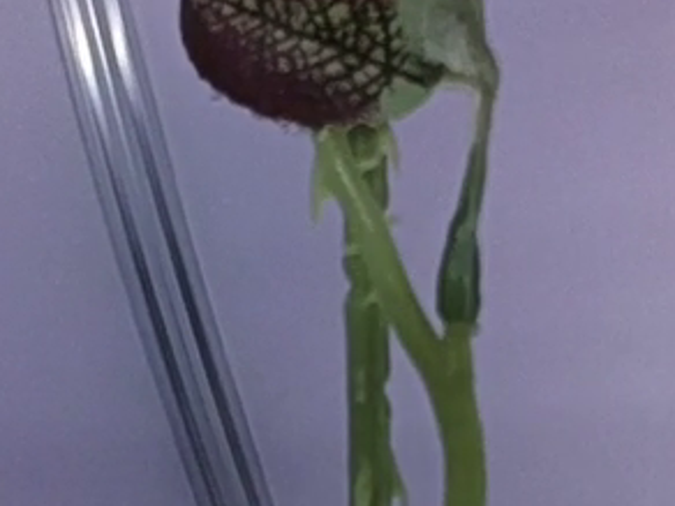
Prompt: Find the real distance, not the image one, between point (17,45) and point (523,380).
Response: approximately 30.3cm

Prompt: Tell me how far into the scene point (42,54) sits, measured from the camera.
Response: approximately 38.9cm

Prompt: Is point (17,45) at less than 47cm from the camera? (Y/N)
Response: Y

